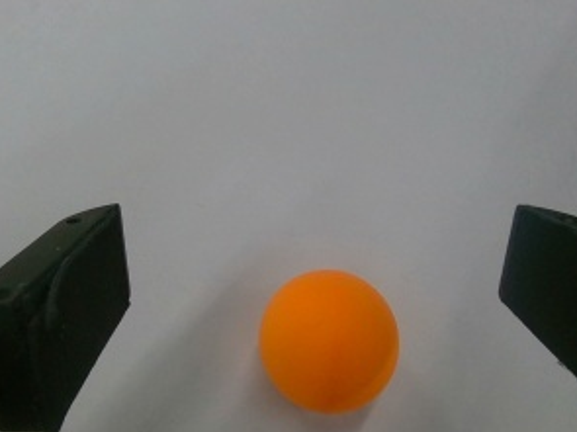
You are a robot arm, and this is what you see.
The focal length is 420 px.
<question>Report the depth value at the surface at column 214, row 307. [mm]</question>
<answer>About 143 millimetres from the camera.</answer>
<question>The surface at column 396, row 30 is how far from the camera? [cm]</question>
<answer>It's 22.9 centimetres away.</answer>
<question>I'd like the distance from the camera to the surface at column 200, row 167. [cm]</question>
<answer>Around 16.9 centimetres.</answer>
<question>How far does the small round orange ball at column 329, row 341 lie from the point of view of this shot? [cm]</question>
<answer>Somewhere near 11.0 centimetres.</answer>
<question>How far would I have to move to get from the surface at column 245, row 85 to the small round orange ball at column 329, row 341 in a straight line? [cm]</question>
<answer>Somewhere around 12.9 centimetres.</answer>
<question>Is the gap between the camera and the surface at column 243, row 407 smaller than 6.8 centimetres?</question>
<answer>No</answer>
